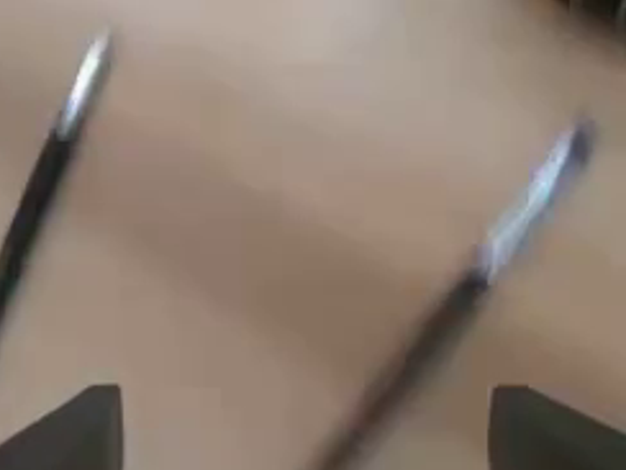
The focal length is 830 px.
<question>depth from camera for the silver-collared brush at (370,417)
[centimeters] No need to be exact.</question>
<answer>About 17 cm from the camera.</answer>
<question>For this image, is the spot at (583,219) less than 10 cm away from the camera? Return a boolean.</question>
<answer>False</answer>
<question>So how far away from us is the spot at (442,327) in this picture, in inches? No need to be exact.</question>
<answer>Looks like 7 in.</answer>
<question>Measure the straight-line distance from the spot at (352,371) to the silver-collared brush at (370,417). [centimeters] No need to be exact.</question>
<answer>Around 1 cm.</answer>
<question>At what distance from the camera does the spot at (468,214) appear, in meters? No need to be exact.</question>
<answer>Estimated at 0.20 m.</answer>
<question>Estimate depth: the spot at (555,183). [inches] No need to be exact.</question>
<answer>The depth is 8 in.</answer>
